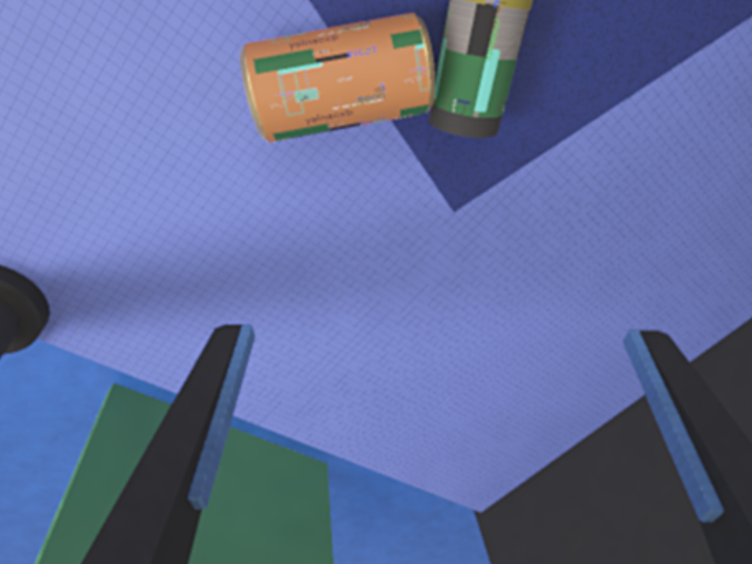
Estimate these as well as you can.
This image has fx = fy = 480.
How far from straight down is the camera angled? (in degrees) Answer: 36
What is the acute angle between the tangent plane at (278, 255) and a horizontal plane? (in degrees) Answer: 0
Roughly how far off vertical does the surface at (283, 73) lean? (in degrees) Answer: 60
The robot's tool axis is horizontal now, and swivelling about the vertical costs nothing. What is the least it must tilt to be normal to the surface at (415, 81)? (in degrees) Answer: 85
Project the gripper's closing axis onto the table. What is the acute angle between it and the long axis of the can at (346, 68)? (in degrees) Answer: 8
